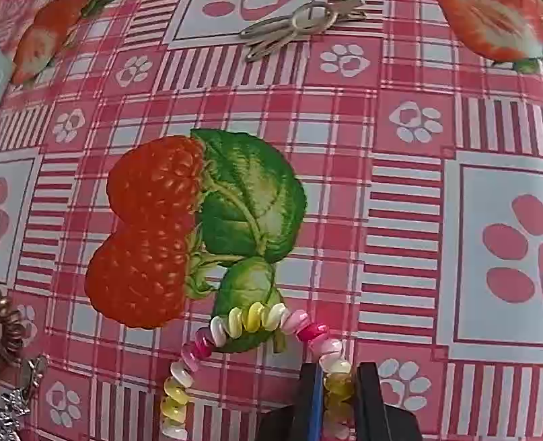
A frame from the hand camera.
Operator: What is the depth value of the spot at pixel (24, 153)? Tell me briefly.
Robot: The depth of the spot at pixel (24, 153) is 18.6 cm.
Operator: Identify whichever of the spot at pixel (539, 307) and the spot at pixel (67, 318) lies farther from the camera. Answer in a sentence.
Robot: Between the spot at pixel (539, 307) and the spot at pixel (67, 318), the greater distance from the camera belongs to the spot at pixel (67, 318).
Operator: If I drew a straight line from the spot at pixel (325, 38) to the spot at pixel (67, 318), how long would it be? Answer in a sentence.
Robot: Taking depth into account, the spot at pixel (325, 38) and the spot at pixel (67, 318) are 15.7 cm apart.
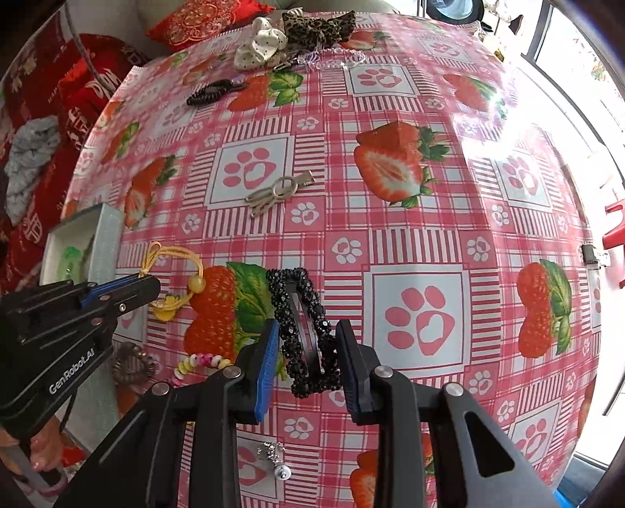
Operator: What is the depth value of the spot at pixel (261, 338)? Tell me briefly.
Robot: The depth of the spot at pixel (261, 338) is 10.2 cm.
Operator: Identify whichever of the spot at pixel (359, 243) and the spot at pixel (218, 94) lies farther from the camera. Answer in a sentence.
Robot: Between the spot at pixel (359, 243) and the spot at pixel (218, 94), the greater distance from the camera belongs to the spot at pixel (218, 94).
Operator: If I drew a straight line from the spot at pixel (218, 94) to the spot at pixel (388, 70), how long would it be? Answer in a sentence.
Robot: Taking depth into account, the spot at pixel (218, 94) and the spot at pixel (388, 70) are 20.0 cm apart.
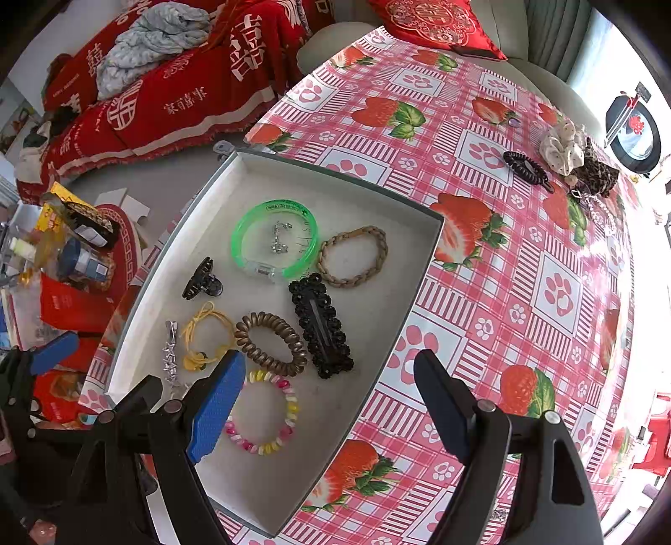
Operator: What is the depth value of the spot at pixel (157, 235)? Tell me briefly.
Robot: The depth of the spot at pixel (157, 235) is 92.1 cm.
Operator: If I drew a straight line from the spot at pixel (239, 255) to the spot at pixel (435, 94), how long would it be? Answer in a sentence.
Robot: Taking depth into account, the spot at pixel (239, 255) and the spot at pixel (435, 94) are 34.7 cm apart.
